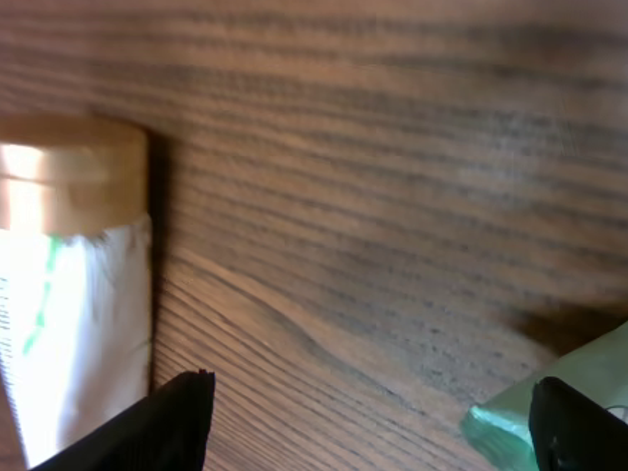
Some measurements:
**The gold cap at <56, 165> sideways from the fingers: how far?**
left: 8.8 centimetres

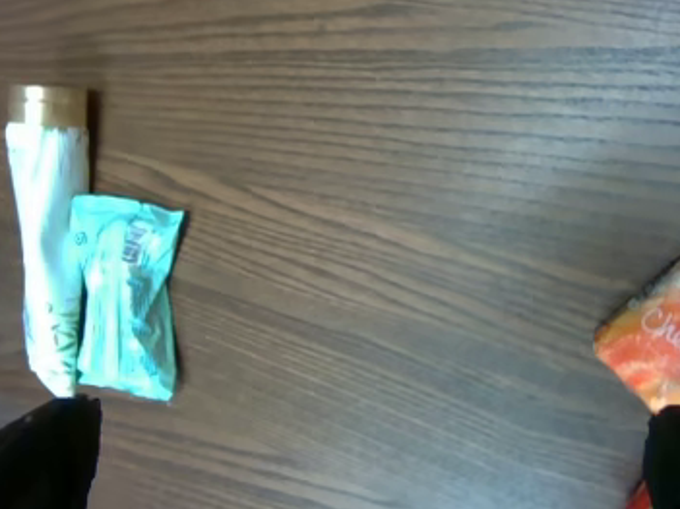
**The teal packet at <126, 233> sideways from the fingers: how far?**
left: 15.7 centimetres

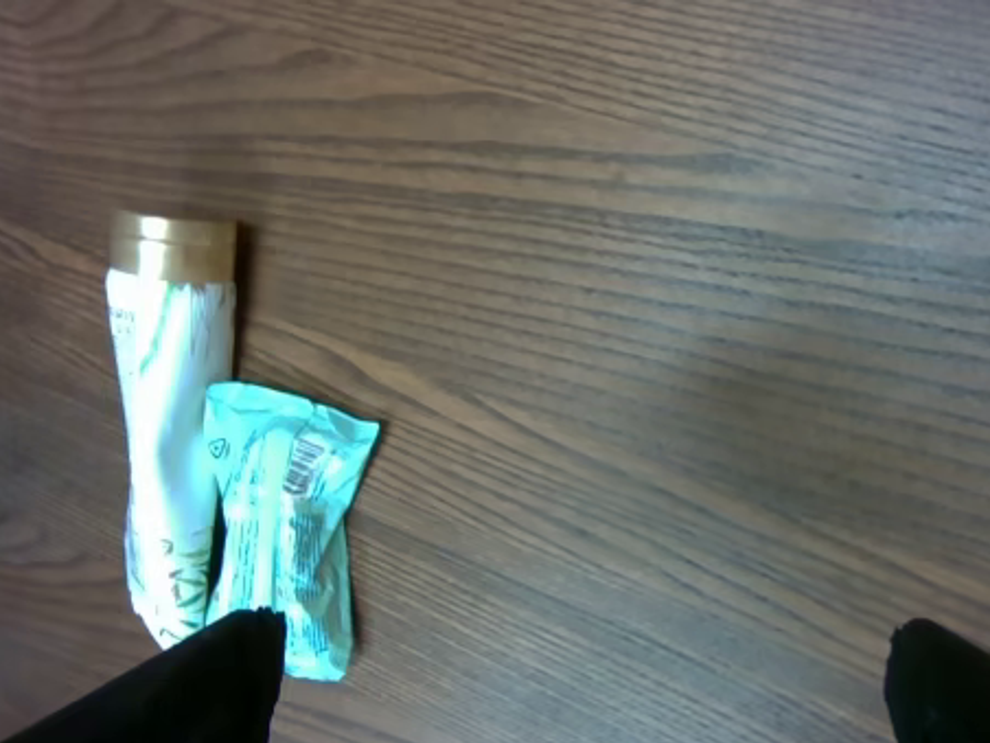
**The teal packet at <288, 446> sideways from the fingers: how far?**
left: 12.9 centimetres

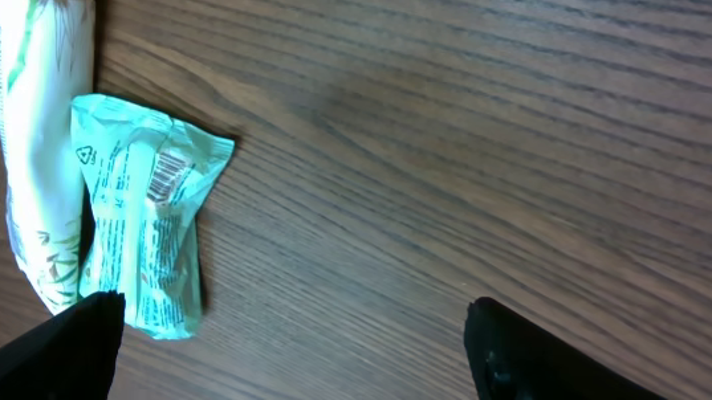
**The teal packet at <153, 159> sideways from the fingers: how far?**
left: 6.7 centimetres

